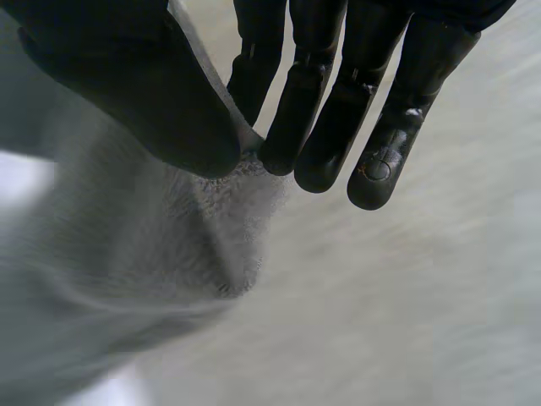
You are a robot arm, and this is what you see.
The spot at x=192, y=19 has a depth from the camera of 71.6 centimeters.
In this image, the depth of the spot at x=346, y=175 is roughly 61.3 centimeters.
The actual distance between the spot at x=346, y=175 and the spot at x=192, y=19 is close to 47.3 centimeters.
